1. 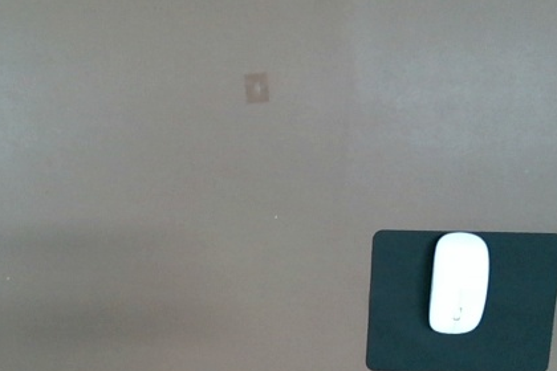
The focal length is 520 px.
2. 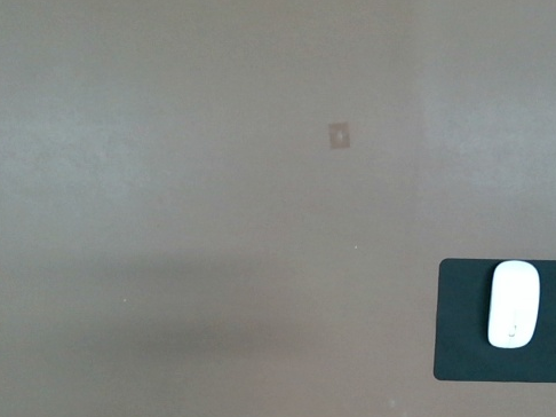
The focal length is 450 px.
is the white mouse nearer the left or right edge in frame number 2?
right
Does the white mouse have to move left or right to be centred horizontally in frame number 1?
left
